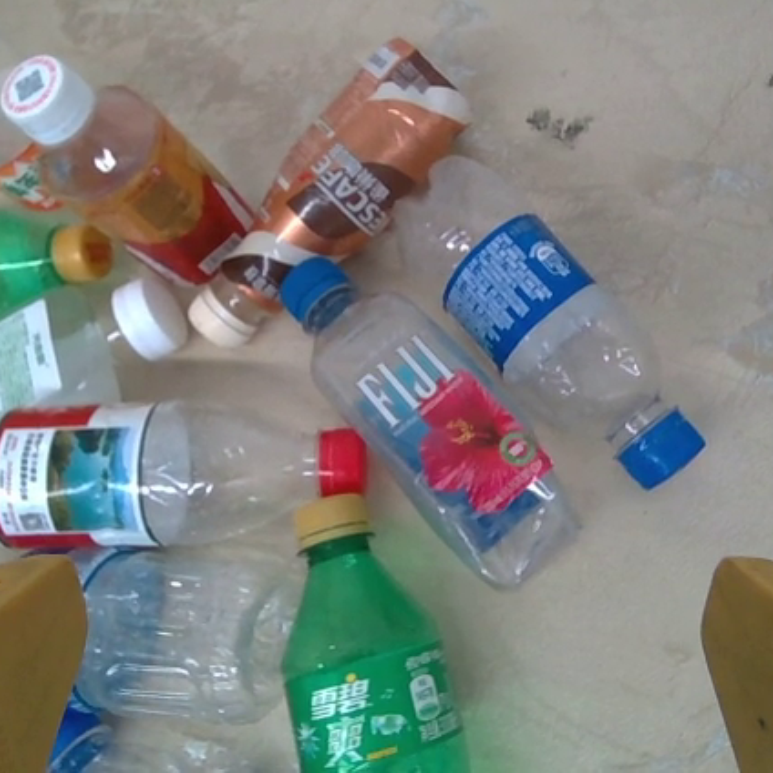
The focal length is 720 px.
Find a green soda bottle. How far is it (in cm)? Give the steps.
Pixel: (369, 695)
Edges: (286, 656), (434, 627)
Span in the image = √((434 − 286)² + (656 − 627)²) = 151 px
Actual span ≈ 5.6 cm
Distance = focal length × actual span / span in the image = 720 × 5.6 / 151 = 26.7 cm
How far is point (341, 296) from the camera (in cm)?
32.0
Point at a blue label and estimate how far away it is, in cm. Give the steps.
Pixel: (520, 272)
Edges: (465, 329), (558, 242)
Span in the image = √((558 − 465)² + (329 − 242)²) = 127 px
Actual span ≈ 5.1 cm
Distance = focal length × actual span / span in the image = 720 × 5.1 / 127 = 28.9 cm
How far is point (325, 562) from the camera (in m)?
0.283
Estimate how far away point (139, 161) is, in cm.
29.9
